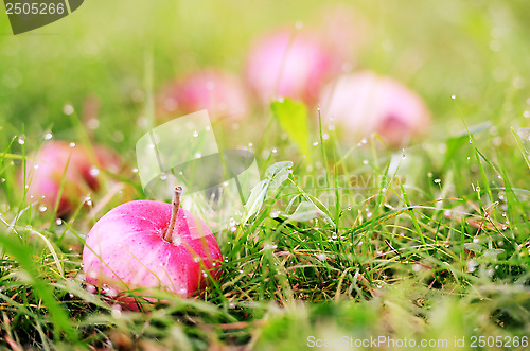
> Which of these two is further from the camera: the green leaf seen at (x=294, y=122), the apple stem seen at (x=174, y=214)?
I think the green leaf.
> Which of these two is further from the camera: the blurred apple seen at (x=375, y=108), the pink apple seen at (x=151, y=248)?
I think the blurred apple.
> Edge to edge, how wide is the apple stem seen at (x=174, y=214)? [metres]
Around 0.003 metres across.
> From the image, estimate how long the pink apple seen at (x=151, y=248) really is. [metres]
That's around 0.060 metres.
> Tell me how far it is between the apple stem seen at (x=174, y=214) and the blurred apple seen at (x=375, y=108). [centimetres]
Approximately 24.1 centimetres.
